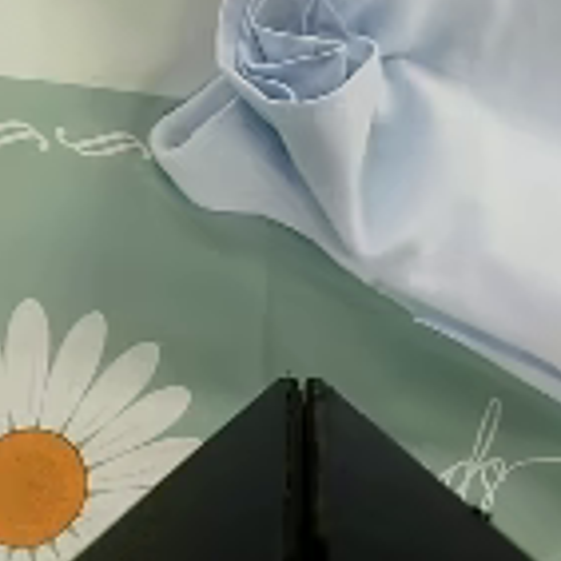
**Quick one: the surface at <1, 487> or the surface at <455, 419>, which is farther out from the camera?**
the surface at <455, 419>

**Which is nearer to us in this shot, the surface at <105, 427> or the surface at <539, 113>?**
the surface at <105, 427>

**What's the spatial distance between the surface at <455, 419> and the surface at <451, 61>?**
142 mm

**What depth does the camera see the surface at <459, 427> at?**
382 mm

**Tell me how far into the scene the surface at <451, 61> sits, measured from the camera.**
373 mm

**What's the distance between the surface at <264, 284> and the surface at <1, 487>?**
113 mm

